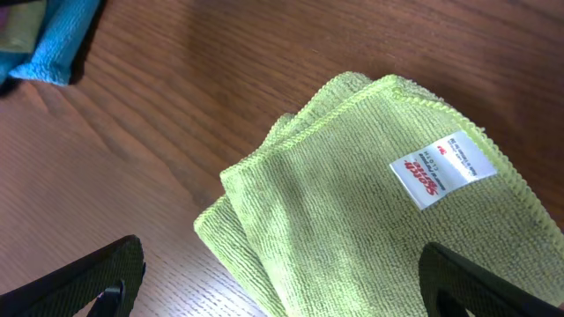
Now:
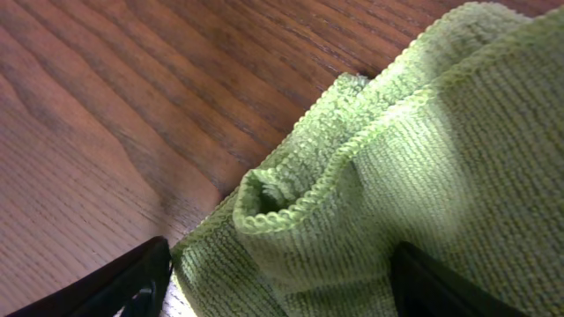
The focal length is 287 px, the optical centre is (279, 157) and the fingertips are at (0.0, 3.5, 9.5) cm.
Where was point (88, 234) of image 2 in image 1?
[150, 220]
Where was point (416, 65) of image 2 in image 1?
[321, 102]
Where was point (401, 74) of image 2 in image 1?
[313, 108]
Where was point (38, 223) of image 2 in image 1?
[119, 216]
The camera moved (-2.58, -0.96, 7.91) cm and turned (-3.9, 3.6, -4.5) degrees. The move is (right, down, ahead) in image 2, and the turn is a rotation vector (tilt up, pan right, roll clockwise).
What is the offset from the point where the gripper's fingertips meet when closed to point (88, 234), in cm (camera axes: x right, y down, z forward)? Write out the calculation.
Match in image 1: (150, 220)
Lens distortion: small
Without the rotation = (150, 220) rotated by (3.9, -3.6, 4.5) degrees = (125, 190)
Shift in y = 190 - 234 = -44 px
Pixels from centre = 190 - 157 = 33 px
Depth = (focal length * move down - pixels from centre * move ahead) / shift = (287 * (-0.96) - 33 * 7.91) / (-44) = (-275.52 - 261.03) / (-44) = -536.55 / (-44) = 12.2 cm
Right of the camera = (x - centre x) * depth / focal length = (88 - 279) * 12.2 / 287 = -8.1 cm
Down from the camera = (y - centre y) * depth / focal length = (234 - 157) * 12.2 / 287 = 3.3 cm
From the fingertips = (right, down, depth) - fingertips = (-8.1, 3.3, 12.2) - (0.0, 3.5, 9.5) = (-8.1, -0.2, 2.7) cm
Between the fingers? no
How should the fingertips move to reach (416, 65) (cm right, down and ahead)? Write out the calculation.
Match in image 1: (321, 102)
Lens distortion: small
Without the rotation = (321, 102) rotated by (3.9, -3.6, 4.5) degrees = (308, 85)
Shift in x = 308 - 416 = -108 px
Pixels from centre = 308 - 279 = 29 px
Depth = (focal length * move right - pixels from centre * move ahead) / shift = (287 * (-2.58) - 29 * 7.91) / (-108) = (-740.46 - 229.39) / (-108) = -969.85 / (-108) = 9.0 cm
Right of the camera = (x - centre x) * depth / focal length = (416 - 279) * 9.0 / 287 = 4.3 cm
Down from the camera = (y - centre y) * depth / focal length = (65 - 157) * 9.0 / 287 = -2.9 cm
From the fingertips = (right, down, depth) - fingertips = (4.3, -2.9, 9.0) - (0.0, 3.5, 9.5) = (4.3, -6.4, -0.5) cm
Between the fingers? no
